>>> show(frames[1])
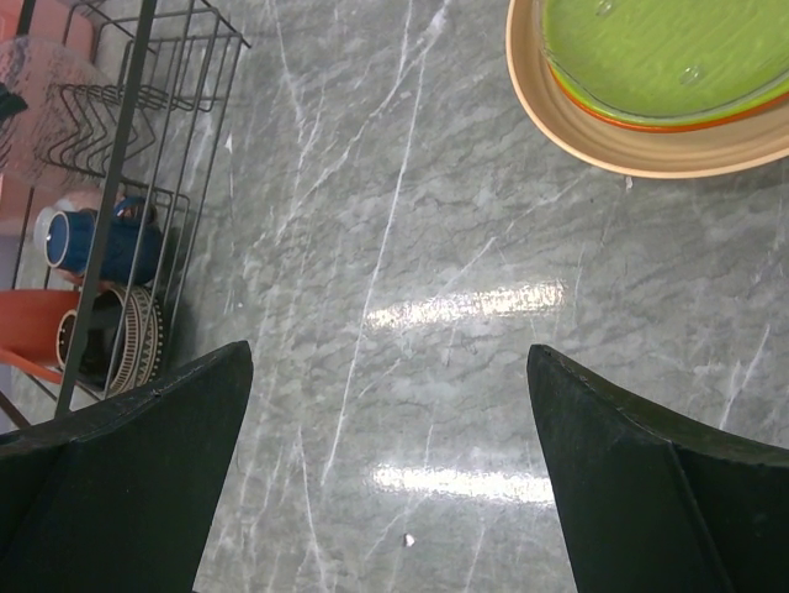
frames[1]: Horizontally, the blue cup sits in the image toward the left.
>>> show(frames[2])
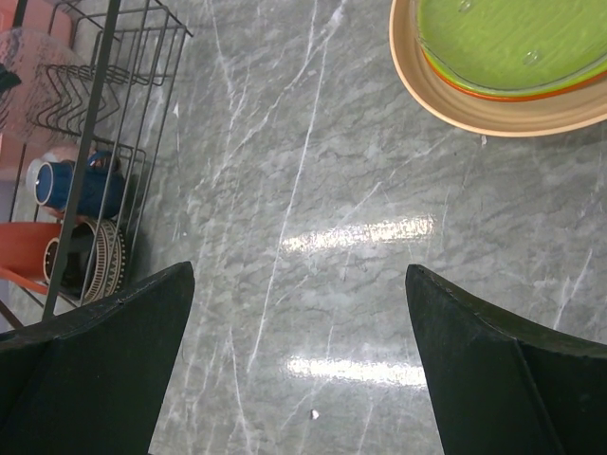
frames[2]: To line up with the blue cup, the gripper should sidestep left.
